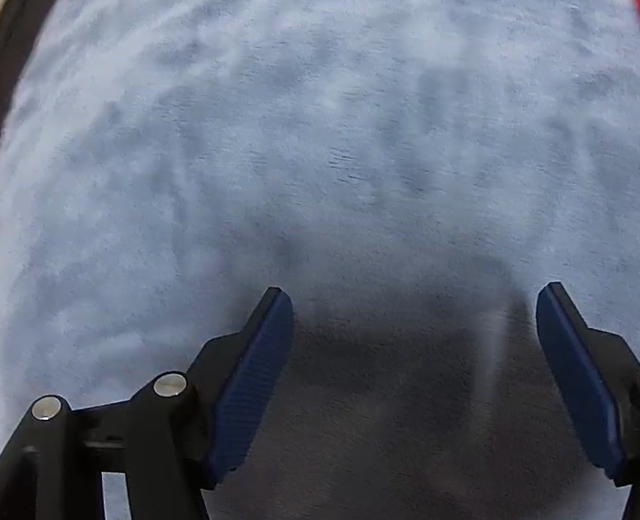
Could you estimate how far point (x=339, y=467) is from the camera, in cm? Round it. Approximately 14 centimetres.
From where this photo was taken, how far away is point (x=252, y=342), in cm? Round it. Approximately 10 centimetres.
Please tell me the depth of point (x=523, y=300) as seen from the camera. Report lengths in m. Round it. Approximately 0.13 metres.
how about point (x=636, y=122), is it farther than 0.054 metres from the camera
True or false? True.
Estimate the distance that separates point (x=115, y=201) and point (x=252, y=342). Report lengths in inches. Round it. Approximately 4 inches.
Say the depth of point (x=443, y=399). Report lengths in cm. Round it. Approximately 14 centimetres.
